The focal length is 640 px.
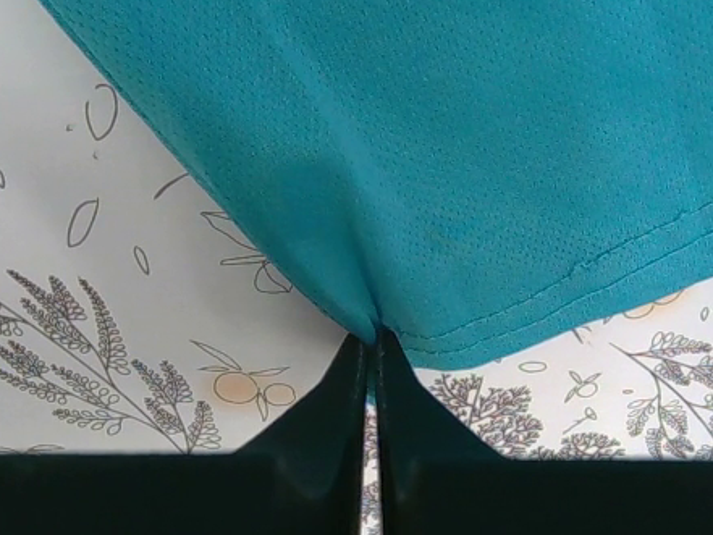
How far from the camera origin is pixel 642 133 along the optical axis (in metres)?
0.12

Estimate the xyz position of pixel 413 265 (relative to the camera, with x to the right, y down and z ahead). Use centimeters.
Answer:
(1.2, 0.0, 13.5)

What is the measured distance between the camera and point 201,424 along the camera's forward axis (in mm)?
165

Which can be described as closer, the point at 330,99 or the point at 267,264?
the point at 330,99

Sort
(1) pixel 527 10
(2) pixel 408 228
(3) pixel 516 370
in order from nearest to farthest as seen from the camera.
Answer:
(1) pixel 527 10 < (2) pixel 408 228 < (3) pixel 516 370

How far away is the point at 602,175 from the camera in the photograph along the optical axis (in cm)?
12.6

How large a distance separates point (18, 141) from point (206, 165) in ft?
0.11

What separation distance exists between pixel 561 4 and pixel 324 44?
0.04m

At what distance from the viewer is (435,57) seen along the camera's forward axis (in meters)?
0.11

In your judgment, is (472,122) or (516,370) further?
(516,370)

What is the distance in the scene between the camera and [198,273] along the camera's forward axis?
0.444 feet

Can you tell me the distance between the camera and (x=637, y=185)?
128 millimetres

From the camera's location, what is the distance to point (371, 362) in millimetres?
127

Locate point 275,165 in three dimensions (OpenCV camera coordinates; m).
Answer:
(-0.015, -0.019, 0.119)

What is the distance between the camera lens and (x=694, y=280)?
14.4 cm

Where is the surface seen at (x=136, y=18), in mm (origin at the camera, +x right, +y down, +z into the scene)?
(-35, -40, 101)

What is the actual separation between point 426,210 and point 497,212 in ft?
0.05

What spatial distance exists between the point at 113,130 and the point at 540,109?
0.08 meters

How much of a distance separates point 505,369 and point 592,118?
0.07 metres

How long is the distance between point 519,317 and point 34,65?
0.361 ft

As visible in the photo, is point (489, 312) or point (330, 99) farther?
point (489, 312)

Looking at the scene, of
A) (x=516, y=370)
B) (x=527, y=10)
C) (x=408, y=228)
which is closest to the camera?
(x=527, y=10)

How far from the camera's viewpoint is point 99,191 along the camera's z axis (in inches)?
4.78
